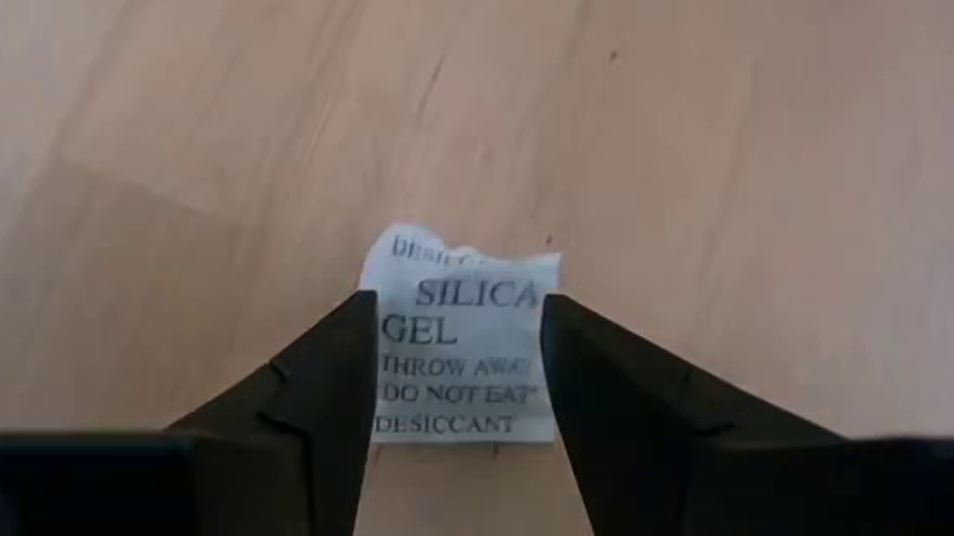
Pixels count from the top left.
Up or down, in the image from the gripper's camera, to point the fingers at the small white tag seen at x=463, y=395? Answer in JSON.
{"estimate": "down"}
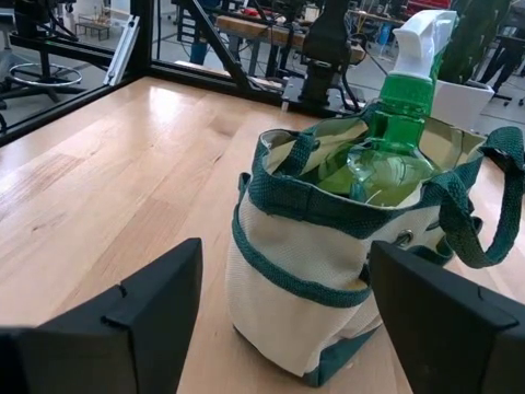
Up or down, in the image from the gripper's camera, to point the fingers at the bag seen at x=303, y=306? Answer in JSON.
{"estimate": "down"}
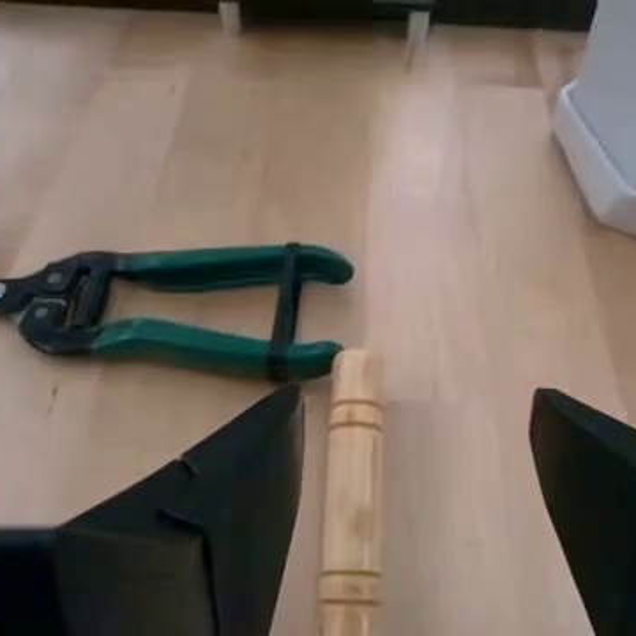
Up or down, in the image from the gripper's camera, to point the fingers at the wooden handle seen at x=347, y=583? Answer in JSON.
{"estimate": "down"}
